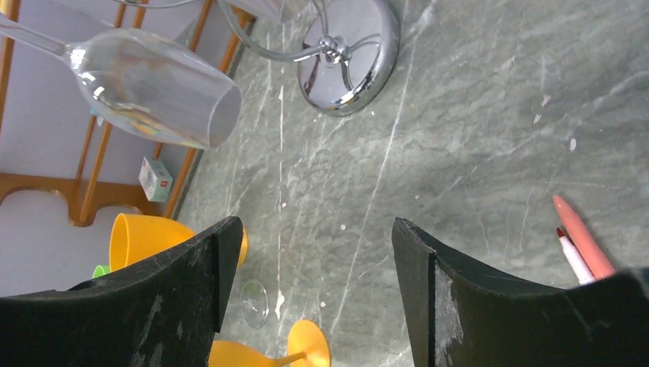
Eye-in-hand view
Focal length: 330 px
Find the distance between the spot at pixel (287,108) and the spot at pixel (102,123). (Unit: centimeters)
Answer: ~37.5 centimeters
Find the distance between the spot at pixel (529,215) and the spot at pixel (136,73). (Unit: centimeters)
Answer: ~28.9 centimeters
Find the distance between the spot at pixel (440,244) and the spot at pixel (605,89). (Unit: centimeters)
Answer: ~21.4 centimeters
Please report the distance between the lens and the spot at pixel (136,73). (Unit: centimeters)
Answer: ~20.2 centimeters
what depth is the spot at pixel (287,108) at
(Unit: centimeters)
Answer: ~47.4 centimeters
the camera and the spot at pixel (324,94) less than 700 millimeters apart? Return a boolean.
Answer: True
